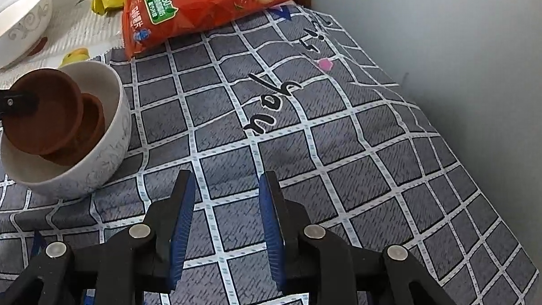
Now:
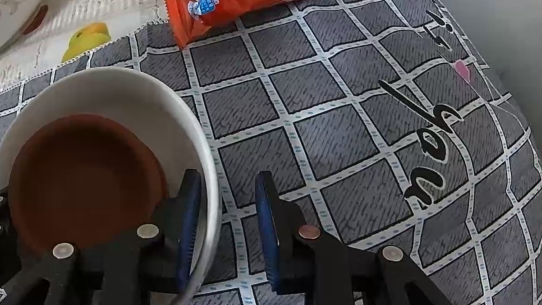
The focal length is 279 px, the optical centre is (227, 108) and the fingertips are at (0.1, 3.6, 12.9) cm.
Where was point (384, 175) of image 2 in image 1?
[231, 118]
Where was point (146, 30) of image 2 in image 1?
[111, 52]
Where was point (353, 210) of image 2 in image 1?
[208, 135]
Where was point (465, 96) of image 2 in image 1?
[308, 75]
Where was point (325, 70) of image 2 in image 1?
[214, 70]
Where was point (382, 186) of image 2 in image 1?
[228, 123]
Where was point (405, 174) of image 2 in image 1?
[246, 117]
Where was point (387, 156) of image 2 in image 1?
[237, 109]
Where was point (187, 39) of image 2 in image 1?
[132, 54]
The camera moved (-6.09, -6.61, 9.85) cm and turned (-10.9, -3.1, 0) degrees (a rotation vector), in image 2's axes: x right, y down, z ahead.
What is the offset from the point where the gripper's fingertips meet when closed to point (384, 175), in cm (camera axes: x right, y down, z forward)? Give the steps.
Match in image 1: (231, 118)
Lens distortion: too large to triangulate
Depth ≈ 11.7 cm
Right of the camera ≈ 7.6 cm
Down from the camera ≈ 3.3 cm
From the fingertips = (right, down, depth) - fingertips = (7.6, 3.3, 11.7) - (0.1, 3.6, 12.9) = (7.5, -0.3, -1.2) cm
Would the fingertips close on that exact spot? no
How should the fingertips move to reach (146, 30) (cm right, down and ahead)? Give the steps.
Match in image 1: (111, 52)
Lens distortion: too large to triangulate
Depth ≈ 19.8 cm
Right of the camera ≈ -6.0 cm
Down from the camera ≈ -5.8 cm
From the fingertips = (right, down, depth) - fingertips = (-6.0, -5.8, 19.8) - (0.1, 3.6, 12.9) = (-6.1, -9.4, 6.9) cm
Would the fingertips close on that exact spot? no
